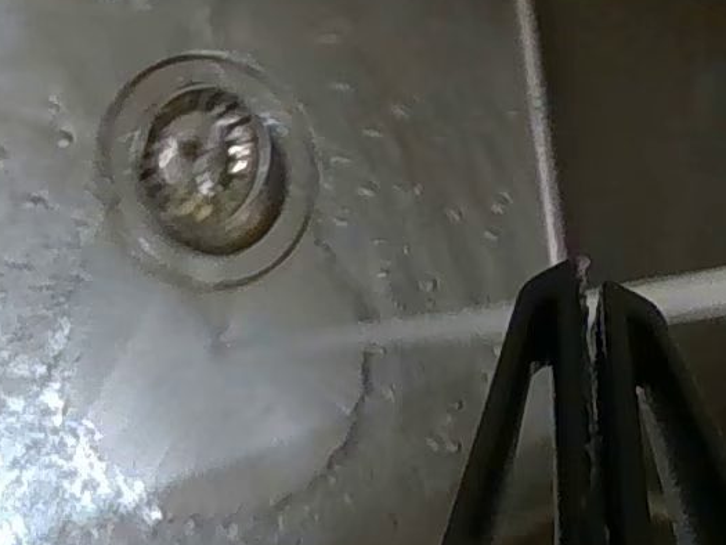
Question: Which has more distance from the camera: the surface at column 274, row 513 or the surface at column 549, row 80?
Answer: the surface at column 549, row 80

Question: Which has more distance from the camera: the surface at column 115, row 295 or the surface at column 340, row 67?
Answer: the surface at column 340, row 67

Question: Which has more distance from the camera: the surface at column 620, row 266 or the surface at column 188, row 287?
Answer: the surface at column 620, row 266

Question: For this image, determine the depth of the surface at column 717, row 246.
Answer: 20.3 inches

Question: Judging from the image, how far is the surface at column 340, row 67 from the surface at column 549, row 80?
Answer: 5.9 inches

